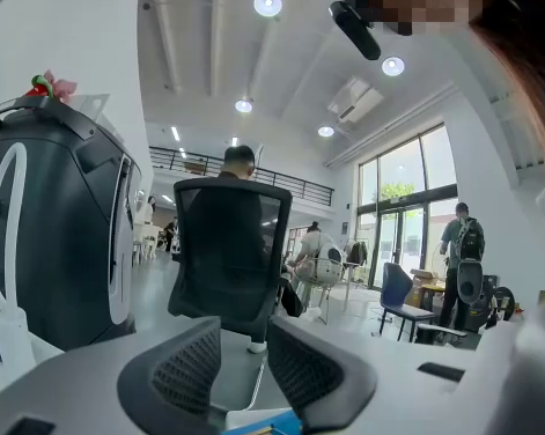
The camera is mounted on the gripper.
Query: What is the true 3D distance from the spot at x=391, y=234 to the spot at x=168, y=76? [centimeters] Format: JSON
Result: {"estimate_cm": 878.8}
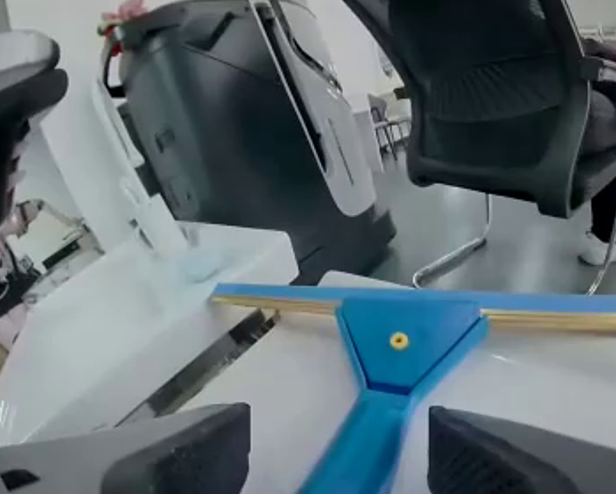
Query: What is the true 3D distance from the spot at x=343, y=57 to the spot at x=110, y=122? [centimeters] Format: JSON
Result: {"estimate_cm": 307.6}
